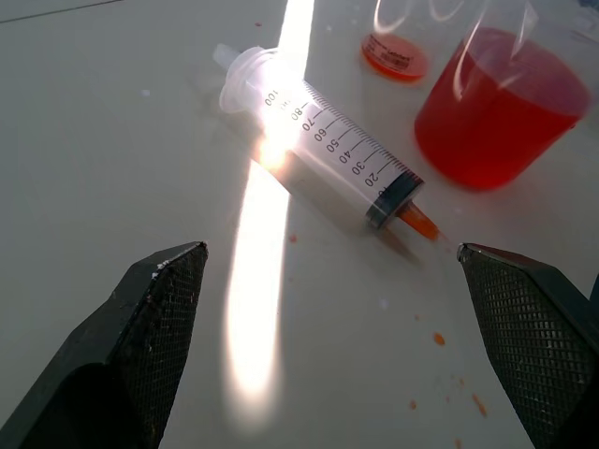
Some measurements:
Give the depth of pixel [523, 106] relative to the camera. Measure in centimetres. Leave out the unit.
20.6
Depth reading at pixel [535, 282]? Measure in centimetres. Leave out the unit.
7.2
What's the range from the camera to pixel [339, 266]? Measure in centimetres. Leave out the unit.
19.6
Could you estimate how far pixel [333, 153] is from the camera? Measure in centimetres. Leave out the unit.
21.0
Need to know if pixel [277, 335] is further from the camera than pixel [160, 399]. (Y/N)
Y
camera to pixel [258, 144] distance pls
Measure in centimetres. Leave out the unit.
23.6
